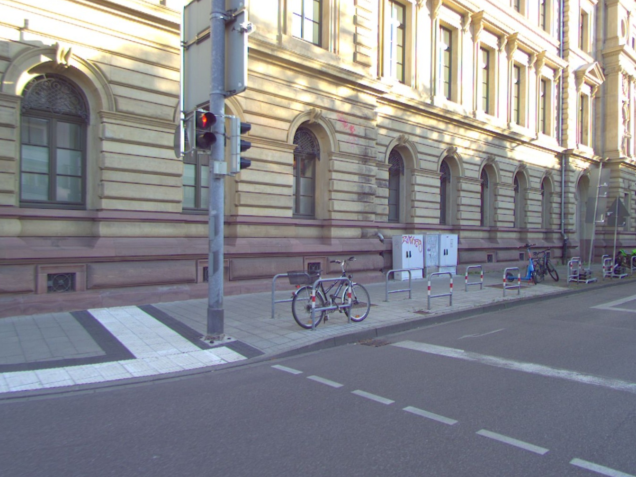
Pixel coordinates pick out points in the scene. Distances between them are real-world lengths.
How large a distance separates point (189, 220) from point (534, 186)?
711 inches

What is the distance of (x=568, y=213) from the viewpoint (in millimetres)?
25200

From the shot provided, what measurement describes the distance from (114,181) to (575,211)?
23.9m

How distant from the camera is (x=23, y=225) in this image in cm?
802

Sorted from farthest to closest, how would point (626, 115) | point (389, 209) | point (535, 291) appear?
1. point (626, 115)
2. point (389, 209)
3. point (535, 291)

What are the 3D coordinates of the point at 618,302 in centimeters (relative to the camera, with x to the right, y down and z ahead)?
(714, 147, 1170)

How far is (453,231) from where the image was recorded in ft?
55.3

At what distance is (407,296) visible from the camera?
434 inches

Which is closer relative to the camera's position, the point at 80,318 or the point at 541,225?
the point at 80,318

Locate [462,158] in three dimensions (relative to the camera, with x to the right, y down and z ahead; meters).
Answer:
(5.48, -2.94, 18.32)

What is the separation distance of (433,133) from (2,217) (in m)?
13.6

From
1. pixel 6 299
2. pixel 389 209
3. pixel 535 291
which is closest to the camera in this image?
pixel 6 299

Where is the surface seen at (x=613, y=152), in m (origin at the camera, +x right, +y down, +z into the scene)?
(16.85, -4.74, 28.01)

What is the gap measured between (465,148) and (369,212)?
6.58 meters

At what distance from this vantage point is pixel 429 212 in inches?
661

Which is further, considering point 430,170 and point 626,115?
point 626,115

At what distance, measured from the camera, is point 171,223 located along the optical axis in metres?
9.60

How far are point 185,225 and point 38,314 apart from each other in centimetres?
324

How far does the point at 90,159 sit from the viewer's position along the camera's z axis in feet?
29.1

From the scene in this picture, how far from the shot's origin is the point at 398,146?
636 inches

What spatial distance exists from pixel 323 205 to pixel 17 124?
25.2ft

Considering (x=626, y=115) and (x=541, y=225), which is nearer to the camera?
(x=541, y=225)

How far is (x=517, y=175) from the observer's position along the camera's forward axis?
22515 millimetres
